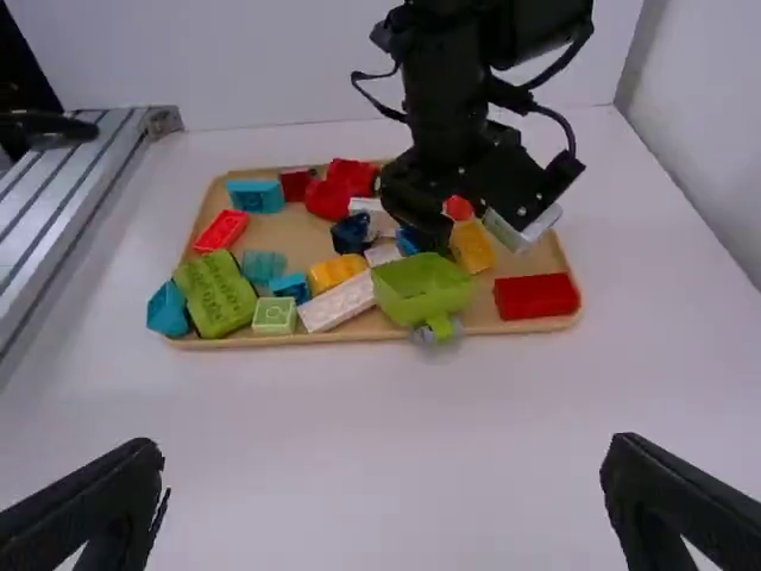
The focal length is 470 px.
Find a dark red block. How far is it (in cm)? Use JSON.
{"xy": [551, 294], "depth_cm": 39.8}
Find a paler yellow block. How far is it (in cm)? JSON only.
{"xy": [326, 274], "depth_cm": 43.3}
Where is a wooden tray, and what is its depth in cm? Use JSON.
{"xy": [294, 232], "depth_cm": 50.5}
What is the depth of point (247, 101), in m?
0.654
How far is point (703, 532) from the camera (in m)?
0.066
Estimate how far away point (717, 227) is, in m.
0.498
